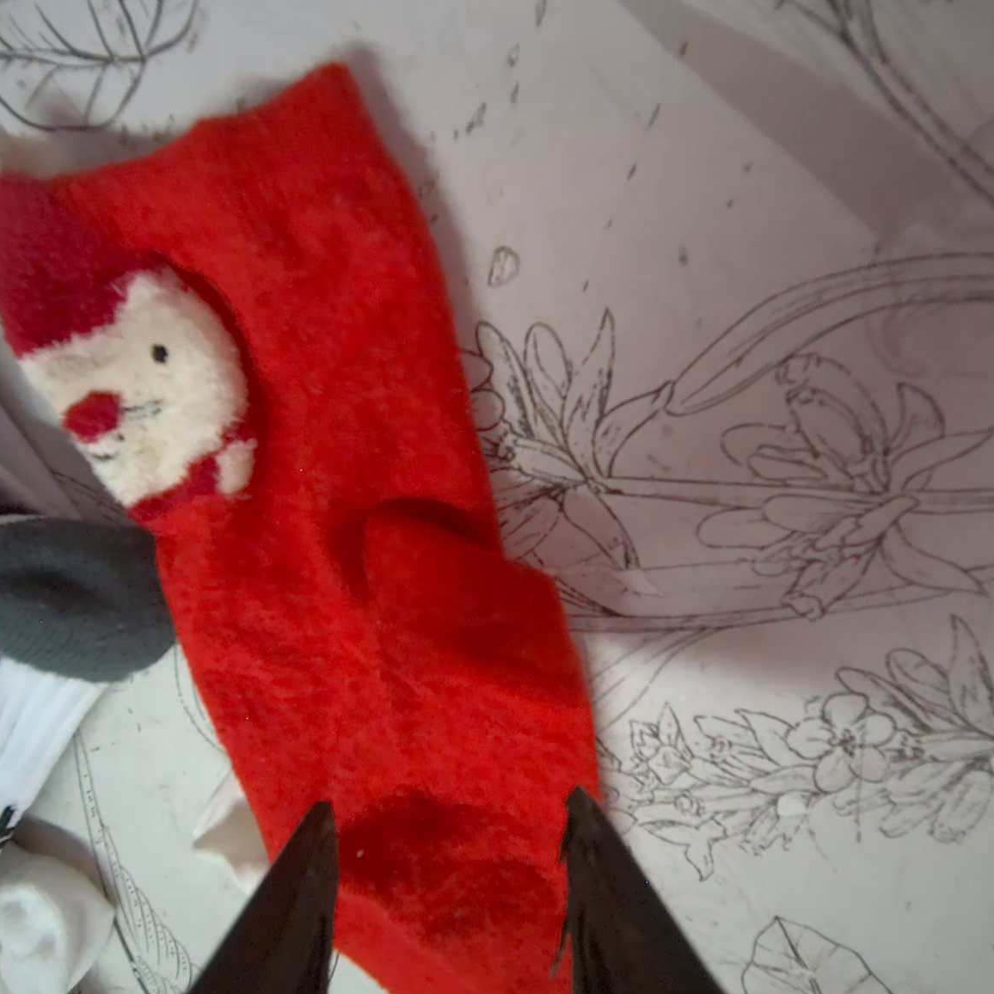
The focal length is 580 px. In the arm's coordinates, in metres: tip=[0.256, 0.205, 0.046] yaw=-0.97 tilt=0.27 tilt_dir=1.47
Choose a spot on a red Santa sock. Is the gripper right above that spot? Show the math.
Red Santa sock: pixel (382, 650)
Going straight down, the gripper lands at: (481, 722)
Error right in the picture ~ -0.020 m
Error up in the picture ~ 0.016 m
Picture right, in the arm's axes = (cos(yaw), sin(yaw)) = (cos(-0.97), sin(-0.97)) = (0.565, -0.825)
Picture up, in the arm's axes = (-sin(yaw), cos(yaw)) = (0.825, 0.565)
Move = error right * picture right + error up * picture up = -0.020 * (0.565, -0.825) + 0.016 * (0.825, 0.565) = (0.002, 0.026) m
New position = tip + move = (0.256, 0.205) + (0.002, 0.026) = (0.258, 0.231) m
Length of the move = sqrt(0.002**2 + 0.026**2) = 0.026 m
Lined up (within 0.02 m)? 0.026 >= 0.02, so no
